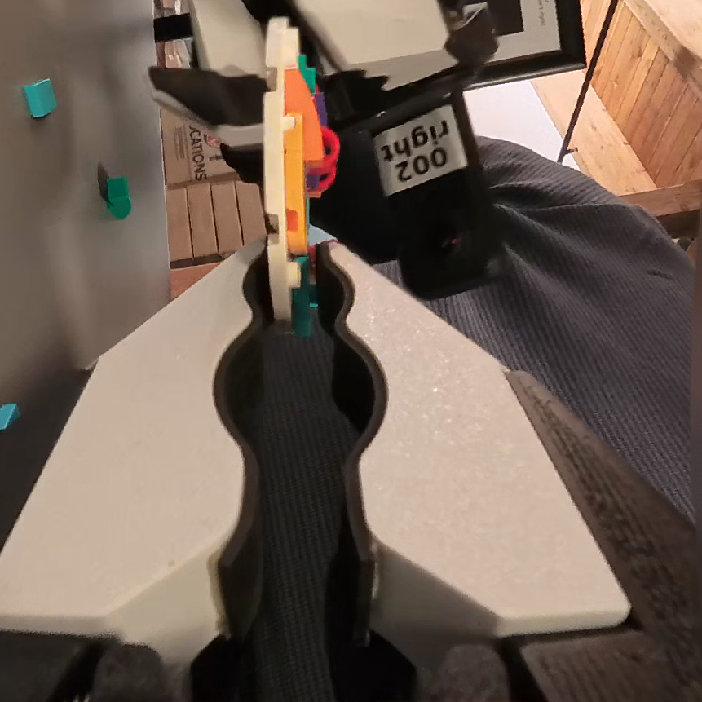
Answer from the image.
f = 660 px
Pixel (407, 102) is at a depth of 9.7 inches.
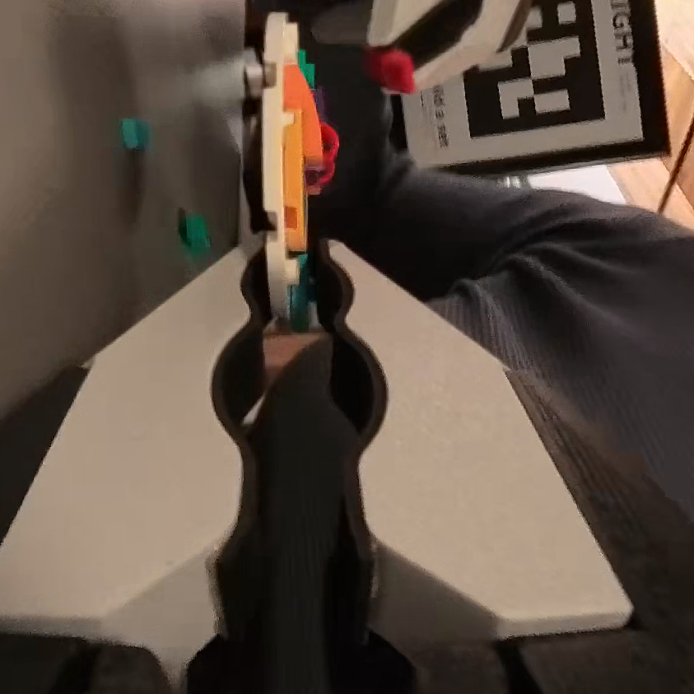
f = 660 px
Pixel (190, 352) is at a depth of 3.8 inches.
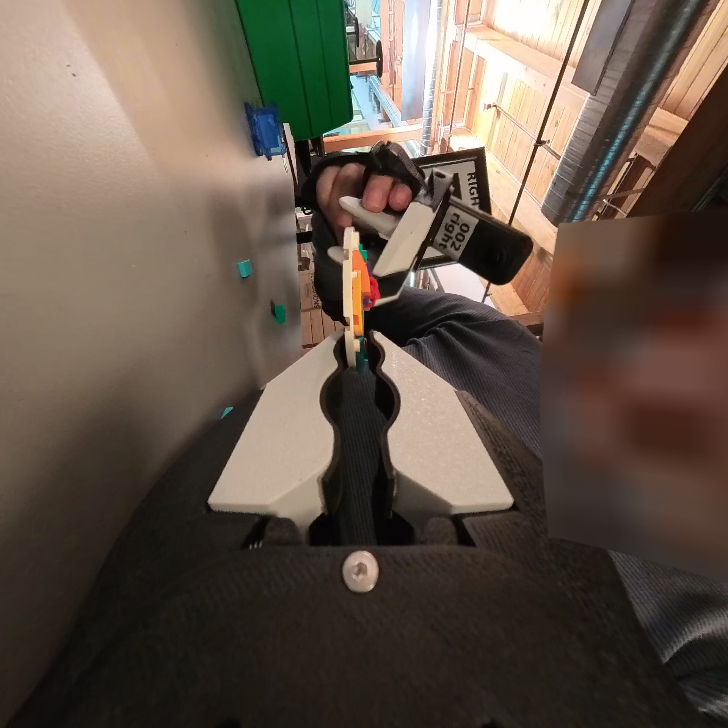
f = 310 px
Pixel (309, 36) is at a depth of 12.1 inches.
